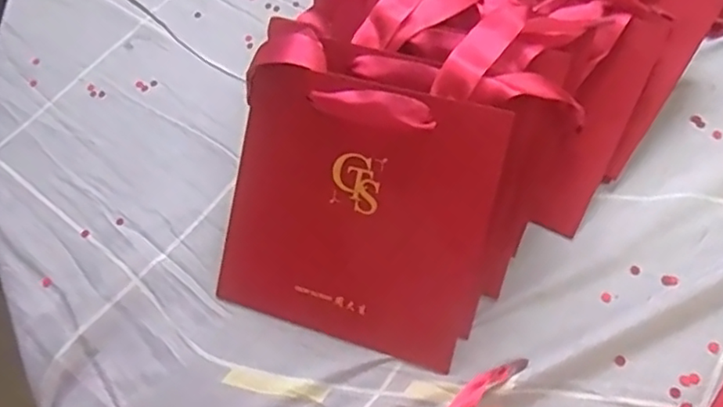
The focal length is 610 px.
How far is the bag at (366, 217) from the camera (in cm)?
32.2
